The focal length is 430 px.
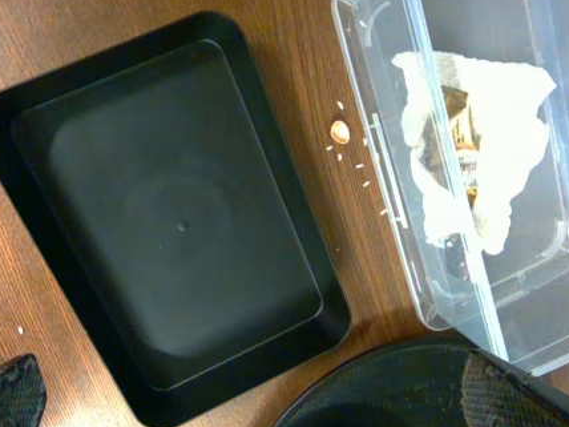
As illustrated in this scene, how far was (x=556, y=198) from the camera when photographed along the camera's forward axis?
43.6 cm

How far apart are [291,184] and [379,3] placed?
0.14m

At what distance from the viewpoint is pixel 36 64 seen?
0.30 meters

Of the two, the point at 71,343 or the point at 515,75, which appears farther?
the point at 515,75

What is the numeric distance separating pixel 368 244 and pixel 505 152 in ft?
0.47

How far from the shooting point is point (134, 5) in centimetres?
30.9

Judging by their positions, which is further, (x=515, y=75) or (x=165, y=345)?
(x=515, y=75)

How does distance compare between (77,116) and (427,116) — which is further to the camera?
(77,116)

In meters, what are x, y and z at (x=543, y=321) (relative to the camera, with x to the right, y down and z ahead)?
(0.220, 0.092, 0.378)

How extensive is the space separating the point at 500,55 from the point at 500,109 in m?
0.05

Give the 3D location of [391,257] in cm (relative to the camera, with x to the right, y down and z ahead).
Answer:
(9.7, 4.0, 40.1)

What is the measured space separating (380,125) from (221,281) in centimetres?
18.7

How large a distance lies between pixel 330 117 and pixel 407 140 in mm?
65

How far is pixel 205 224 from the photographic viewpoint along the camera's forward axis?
1.140 ft

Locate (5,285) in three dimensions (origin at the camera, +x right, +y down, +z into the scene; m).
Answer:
(-0.211, 0.054, 0.311)

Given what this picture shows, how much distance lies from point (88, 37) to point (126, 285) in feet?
0.62

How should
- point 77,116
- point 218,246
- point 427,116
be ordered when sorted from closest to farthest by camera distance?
1. point 427,116
2. point 77,116
3. point 218,246

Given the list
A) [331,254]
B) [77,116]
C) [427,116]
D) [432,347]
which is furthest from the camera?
[432,347]

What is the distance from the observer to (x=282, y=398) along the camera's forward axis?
15.37 inches

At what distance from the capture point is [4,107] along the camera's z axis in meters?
0.28

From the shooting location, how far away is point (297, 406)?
0.38m

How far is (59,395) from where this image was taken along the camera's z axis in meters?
0.33

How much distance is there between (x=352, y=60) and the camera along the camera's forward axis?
1.178ft
